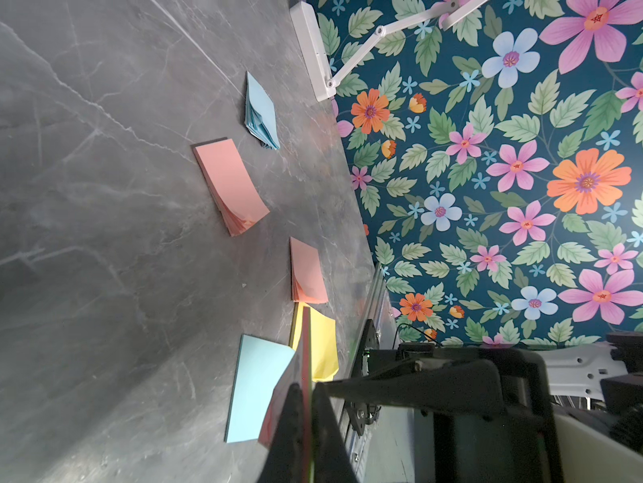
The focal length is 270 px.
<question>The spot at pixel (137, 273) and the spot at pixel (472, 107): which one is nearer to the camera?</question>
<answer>Looks like the spot at pixel (137, 273).</answer>
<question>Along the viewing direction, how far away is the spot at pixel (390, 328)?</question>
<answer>74 centimetres, roughly.</answer>
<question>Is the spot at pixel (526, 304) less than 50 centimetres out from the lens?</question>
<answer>no</answer>
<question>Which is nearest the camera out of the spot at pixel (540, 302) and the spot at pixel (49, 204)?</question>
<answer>The spot at pixel (49, 204) is closer.</answer>
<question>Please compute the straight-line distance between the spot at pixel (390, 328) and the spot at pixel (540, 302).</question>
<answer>Close to 37 centimetres.</answer>
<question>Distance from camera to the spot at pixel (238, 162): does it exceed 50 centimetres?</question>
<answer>no</answer>
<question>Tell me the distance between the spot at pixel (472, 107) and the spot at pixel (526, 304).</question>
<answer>Looks like 48 centimetres.</answer>
